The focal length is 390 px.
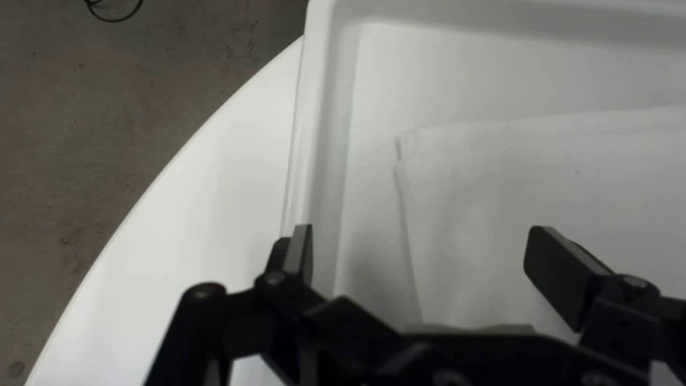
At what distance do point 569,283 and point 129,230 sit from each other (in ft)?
0.644

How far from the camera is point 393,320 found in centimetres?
18.6

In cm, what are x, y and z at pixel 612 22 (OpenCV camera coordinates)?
(13.5, -8.7, 19.9)

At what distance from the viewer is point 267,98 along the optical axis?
21.1 cm

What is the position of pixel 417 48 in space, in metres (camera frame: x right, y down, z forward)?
(0.038, -0.077, 0.208)

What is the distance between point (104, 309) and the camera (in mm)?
192

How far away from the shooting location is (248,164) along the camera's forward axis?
205 millimetres

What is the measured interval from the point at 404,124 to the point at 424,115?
1.2cm

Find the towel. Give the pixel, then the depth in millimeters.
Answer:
(498, 203), 195 millimeters

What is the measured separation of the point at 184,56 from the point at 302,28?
0.307 m

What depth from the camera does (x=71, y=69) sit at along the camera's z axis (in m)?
0.984

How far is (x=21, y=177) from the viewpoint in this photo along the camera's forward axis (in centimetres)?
93.9

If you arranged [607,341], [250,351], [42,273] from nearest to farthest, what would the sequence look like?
[607,341], [250,351], [42,273]

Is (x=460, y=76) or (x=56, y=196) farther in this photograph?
(x=56, y=196)

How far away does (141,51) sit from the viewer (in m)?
0.993

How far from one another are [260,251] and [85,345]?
0.306 ft

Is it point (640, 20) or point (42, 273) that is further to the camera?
point (42, 273)

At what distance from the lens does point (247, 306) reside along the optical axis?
4.44 inches
